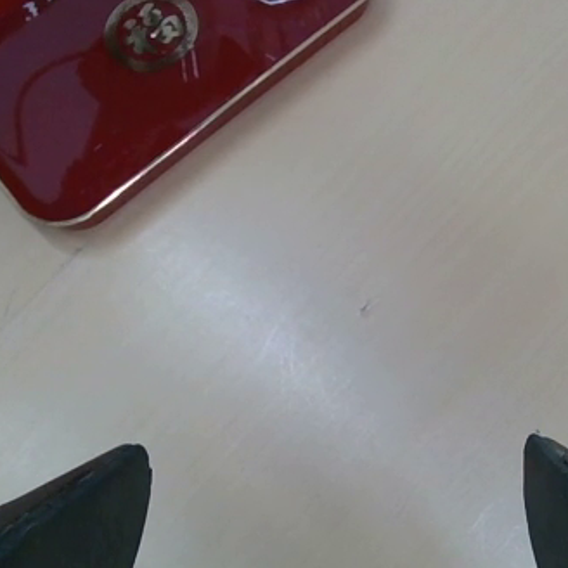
### I need to center on the tray at (75, 108). Shift left or right?
left

### how far is the gold emblem at (153, 26) in front of gripper along the direction its pointing
Measure in m. Roughly is fine.
0.32

### How far should I advance the hand so its fingertips are level with the tray at (75, 108) (m)? Roughly is fine.
0.28

### Lateral offset direction of the gold emblem at (153, 26) relative to the TCP: left or right?
left

